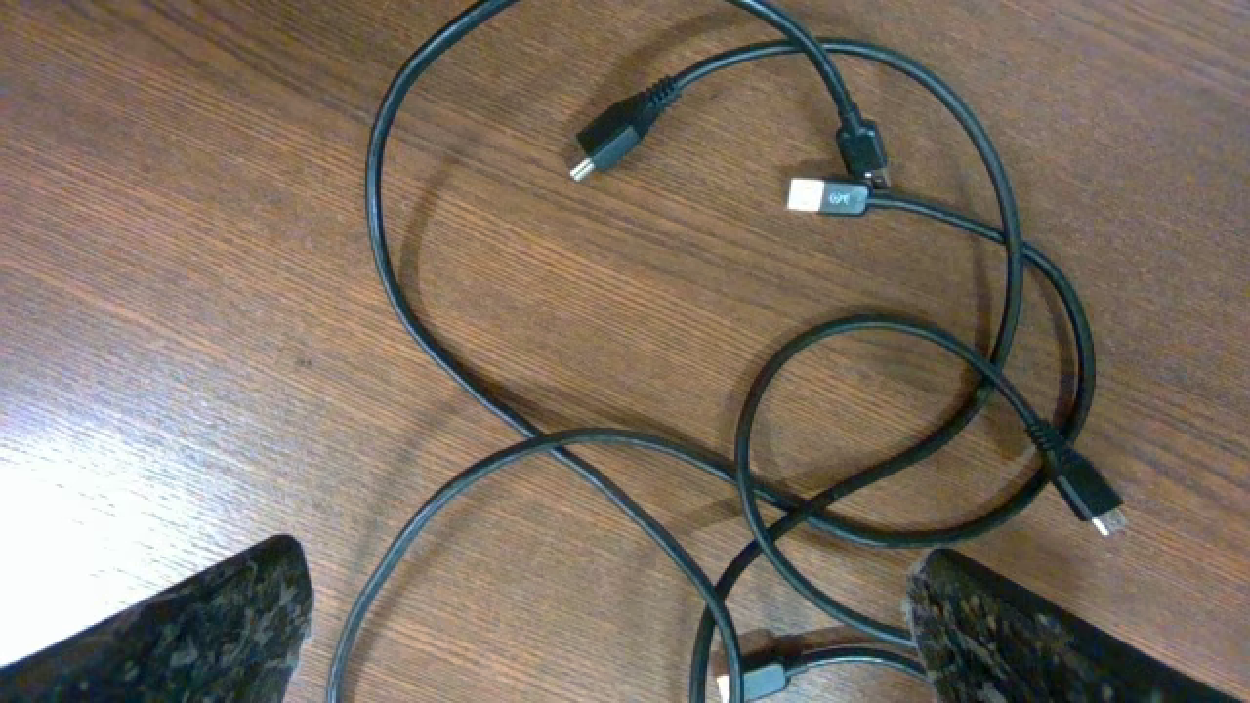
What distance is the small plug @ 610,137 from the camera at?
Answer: about 23.9 cm
